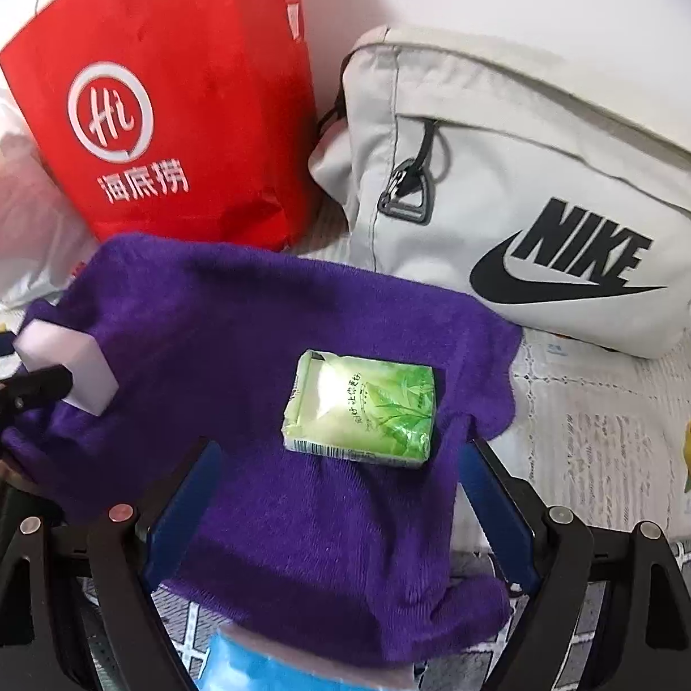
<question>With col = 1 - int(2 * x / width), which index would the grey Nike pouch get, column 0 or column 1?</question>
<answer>column 0</answer>
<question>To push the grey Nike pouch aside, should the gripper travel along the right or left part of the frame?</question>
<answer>right</answer>
